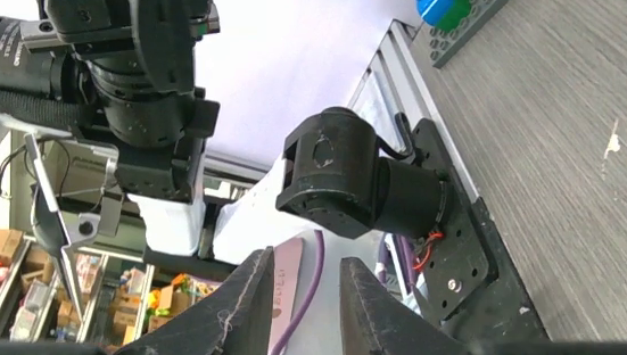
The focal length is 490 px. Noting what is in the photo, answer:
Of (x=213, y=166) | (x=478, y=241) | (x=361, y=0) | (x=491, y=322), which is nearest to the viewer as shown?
(x=491, y=322)

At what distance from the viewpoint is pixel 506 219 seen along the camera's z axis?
355mm

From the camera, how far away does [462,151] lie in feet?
1.415

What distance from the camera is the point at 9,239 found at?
382.3 centimetres

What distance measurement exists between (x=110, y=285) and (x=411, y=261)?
158.64 inches

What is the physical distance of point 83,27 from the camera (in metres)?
0.192

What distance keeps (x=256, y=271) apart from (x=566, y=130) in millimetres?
279

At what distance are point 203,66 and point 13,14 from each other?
0.750ft

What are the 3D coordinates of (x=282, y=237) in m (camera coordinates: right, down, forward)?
(-0.030, 0.058, 0.470)

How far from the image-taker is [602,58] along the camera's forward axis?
0.313 m

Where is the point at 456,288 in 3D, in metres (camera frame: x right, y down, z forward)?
(0.108, 0.084, 0.368)

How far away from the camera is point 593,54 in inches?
12.67

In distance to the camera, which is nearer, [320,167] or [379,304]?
[379,304]

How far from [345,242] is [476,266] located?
270 millimetres

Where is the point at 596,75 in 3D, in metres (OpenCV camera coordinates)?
(0.180, -0.064, 0.314)

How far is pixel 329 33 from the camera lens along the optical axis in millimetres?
653

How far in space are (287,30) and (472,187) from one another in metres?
0.352

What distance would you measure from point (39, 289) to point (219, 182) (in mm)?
3615

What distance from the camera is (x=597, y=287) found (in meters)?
0.270

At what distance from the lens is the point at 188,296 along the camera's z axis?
4.135m

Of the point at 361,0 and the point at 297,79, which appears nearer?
the point at 361,0

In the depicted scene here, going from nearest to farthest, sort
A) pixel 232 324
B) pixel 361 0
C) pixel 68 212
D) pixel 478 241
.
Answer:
1. pixel 232 324
2. pixel 478 241
3. pixel 361 0
4. pixel 68 212

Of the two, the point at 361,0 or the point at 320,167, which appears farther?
the point at 361,0
